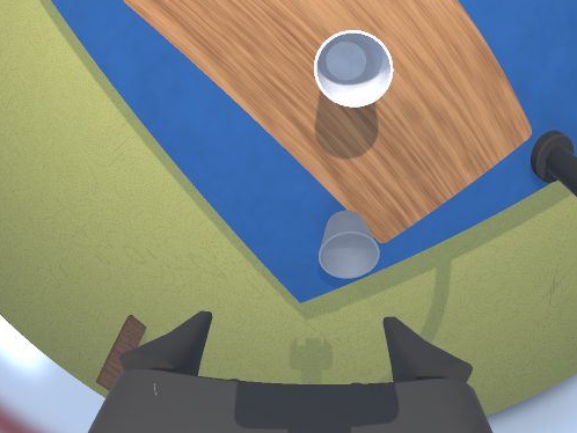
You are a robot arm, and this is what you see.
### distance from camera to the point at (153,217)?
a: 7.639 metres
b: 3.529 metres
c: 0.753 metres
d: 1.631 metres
d

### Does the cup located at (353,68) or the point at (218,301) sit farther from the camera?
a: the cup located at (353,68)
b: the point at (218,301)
b

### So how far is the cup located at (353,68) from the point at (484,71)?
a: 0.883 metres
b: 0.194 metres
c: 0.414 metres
b

